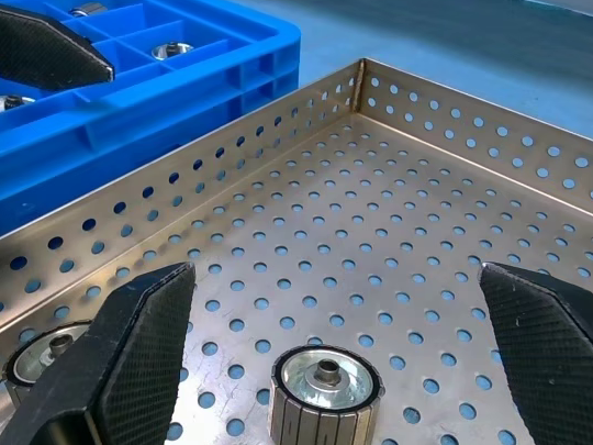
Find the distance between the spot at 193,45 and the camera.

323 mm

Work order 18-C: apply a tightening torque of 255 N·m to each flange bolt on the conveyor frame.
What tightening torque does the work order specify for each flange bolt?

255 N·m

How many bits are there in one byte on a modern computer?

Eight bits

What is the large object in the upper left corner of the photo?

It is a blue plastic crate divided into compartments.

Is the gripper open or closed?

The gripper is open.

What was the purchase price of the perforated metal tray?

The photo cannot show that.

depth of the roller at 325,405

130 mm

